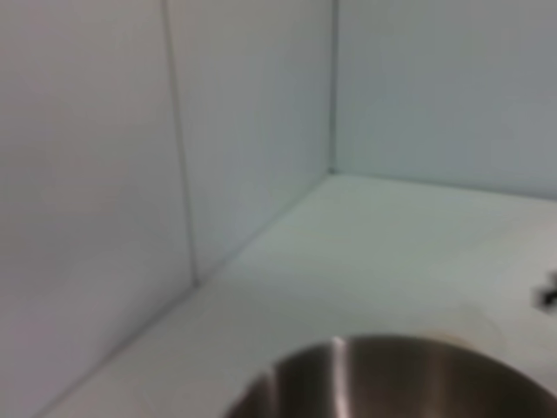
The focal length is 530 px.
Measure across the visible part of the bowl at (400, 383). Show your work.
Physical size ~ 17.7 cm
Edges: (259, 376), (526, 376)
Apparent size = 526 - 259 = 267 px
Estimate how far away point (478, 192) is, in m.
0.81
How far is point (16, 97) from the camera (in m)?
0.39
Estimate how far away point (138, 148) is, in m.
0.50
